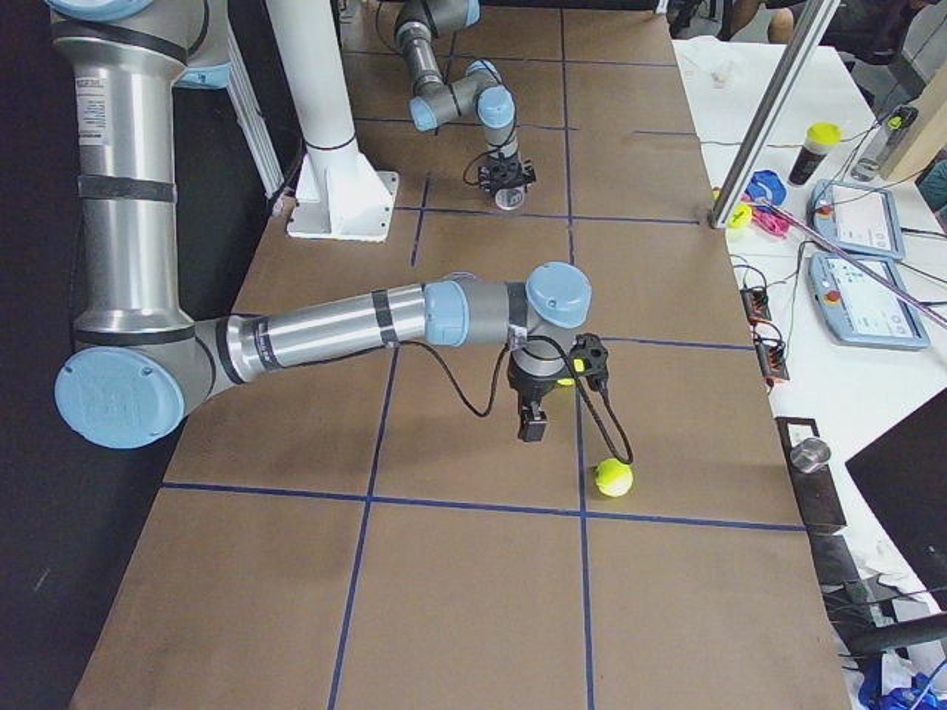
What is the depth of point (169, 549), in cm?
96.9
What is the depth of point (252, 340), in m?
0.723
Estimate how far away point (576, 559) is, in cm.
95.8
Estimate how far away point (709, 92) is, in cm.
199.6
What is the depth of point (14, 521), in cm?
80.7
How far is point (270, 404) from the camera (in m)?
1.137
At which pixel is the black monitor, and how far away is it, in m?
(903, 471), 0.881 m
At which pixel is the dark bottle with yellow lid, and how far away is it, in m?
(820, 136), 1.559 m
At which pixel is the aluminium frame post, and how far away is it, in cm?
(813, 22), 101.6 cm
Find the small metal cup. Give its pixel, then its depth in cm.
(808, 456), 107.6 cm
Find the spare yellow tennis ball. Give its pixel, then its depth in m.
(740, 216), 1.552 m
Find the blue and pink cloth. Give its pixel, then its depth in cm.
(768, 185), 167.8 cm
